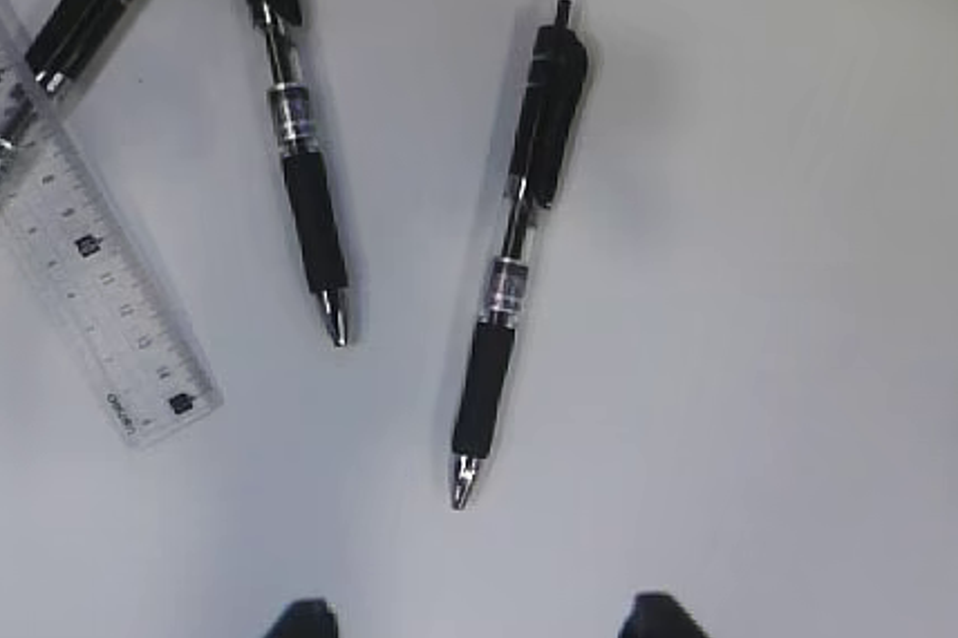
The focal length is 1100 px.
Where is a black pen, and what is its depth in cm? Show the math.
Pixel: (560, 59)
Edge pixels: (468, 500), (572, 7)
Size in pixels = √((572 - 468)² + (500 - 7)²) = 504 px
Real size ≈ 14.4 cm
Depth = focal length × real size / size in pixels = 1100 × 14.4 / 504 = 31.4 cm
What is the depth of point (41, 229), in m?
0.304
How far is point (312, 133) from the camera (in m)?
0.304
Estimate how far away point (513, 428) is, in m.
0.319
